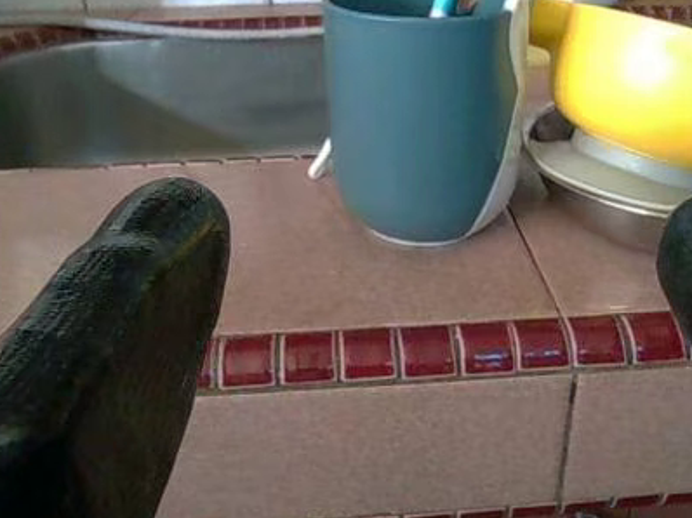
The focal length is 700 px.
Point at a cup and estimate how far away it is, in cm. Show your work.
Location: (412, 112)
Opposite edges: (327, 110), (524, 110)
Span in the image = 524 - 327 = 197 px
Actual span ≈ 7.8 cm
Depth = focal length * actual span / span in the image = 700 * 7.8 / 197 = 27.7 cm
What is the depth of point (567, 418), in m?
0.247
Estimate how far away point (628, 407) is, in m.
0.245
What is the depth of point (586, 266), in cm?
27.6
